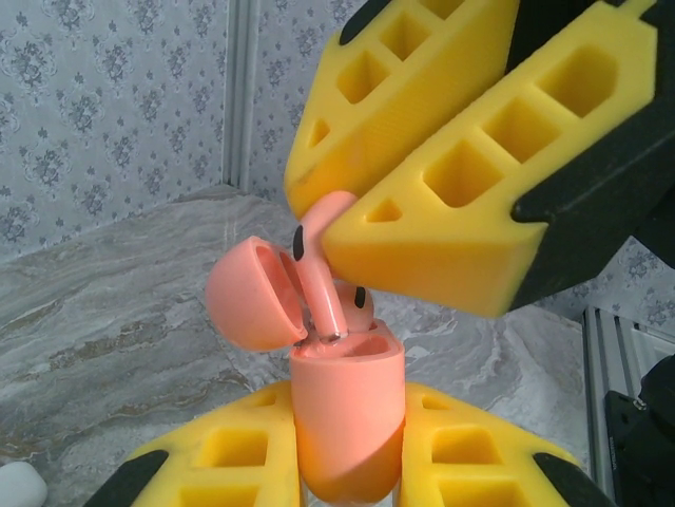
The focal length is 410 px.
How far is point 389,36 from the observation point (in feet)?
0.262

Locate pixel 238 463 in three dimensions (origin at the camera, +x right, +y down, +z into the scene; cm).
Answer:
(-1.6, 3.5, 6.8)

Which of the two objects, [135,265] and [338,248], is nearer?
[338,248]

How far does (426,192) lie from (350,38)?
4.1 cm

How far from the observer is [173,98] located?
0.702 m

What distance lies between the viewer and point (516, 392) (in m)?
0.486

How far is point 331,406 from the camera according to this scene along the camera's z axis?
6.8 cm

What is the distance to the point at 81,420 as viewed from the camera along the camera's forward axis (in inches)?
14.18

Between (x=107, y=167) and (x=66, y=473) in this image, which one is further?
(x=107, y=167)

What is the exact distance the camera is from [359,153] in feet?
0.254

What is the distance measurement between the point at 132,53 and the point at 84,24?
0.257ft

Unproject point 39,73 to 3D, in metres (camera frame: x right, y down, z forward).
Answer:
(-0.360, -0.219, 0.499)

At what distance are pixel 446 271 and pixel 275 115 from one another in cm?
83.0

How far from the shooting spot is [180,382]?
1.359 feet

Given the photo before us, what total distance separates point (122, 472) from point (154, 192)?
757 mm

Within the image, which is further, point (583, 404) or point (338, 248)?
point (583, 404)

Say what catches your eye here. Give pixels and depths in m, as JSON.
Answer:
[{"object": "charging case", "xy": [347, 396], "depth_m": 0.067}]

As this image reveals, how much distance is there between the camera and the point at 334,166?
0.077 metres
